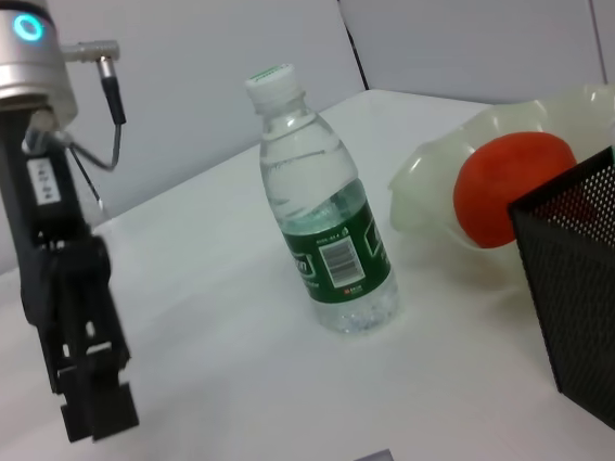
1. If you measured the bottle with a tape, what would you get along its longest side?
about 17.9 cm
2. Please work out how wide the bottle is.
about 5.7 cm
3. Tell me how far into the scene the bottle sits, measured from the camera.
about 39.2 cm
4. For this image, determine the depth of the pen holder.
about 25.5 cm
